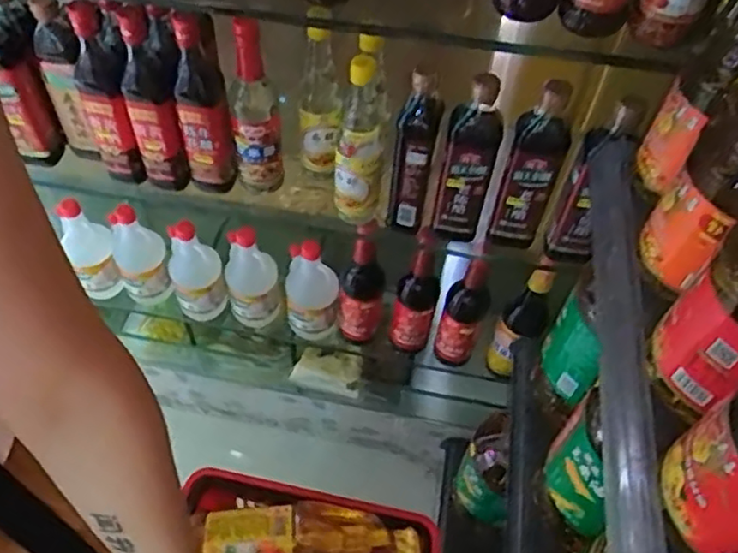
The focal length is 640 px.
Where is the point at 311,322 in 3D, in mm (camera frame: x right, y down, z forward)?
(-102, 81, 1120)

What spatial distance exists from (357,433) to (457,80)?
0.94 meters

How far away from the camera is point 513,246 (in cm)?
90.6

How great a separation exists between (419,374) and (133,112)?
0.72 m

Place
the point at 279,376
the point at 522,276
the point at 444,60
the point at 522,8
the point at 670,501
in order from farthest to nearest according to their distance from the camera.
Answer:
1. the point at 279,376
2. the point at 522,276
3. the point at 444,60
4. the point at 522,8
5. the point at 670,501

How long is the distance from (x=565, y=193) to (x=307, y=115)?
0.36 m

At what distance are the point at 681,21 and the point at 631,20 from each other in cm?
5.6

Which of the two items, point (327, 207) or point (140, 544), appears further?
point (327, 207)

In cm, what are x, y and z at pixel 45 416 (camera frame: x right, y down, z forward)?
(-18.6, 8.1, 35.8)

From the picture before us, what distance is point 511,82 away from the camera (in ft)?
2.33

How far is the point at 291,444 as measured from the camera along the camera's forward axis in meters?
1.56

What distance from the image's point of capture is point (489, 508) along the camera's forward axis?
44.16 inches

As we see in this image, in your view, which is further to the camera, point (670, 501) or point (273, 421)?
point (273, 421)

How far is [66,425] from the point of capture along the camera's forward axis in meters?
0.37

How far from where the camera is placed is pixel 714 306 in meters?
0.43

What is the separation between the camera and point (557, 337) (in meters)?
0.84

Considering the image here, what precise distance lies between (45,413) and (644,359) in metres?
0.45

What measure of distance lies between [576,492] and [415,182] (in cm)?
41.0

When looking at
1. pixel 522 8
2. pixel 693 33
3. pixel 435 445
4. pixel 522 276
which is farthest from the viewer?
pixel 435 445

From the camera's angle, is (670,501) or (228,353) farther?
(228,353)

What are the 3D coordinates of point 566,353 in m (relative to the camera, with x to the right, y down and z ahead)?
(0.249, 0.098, 0.821)

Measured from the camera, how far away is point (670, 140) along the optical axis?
23.02 inches

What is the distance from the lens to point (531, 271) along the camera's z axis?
95.9cm
